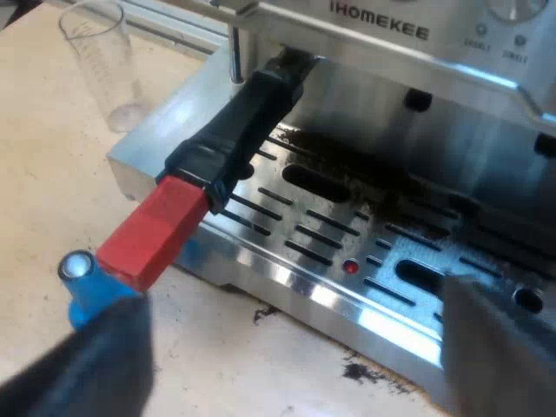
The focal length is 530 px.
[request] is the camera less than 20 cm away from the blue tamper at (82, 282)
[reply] No.
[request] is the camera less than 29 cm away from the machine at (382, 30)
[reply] Yes.
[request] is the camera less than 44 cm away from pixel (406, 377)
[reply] Yes.
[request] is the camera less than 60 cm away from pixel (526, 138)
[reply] Yes.
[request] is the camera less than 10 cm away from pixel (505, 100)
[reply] No.
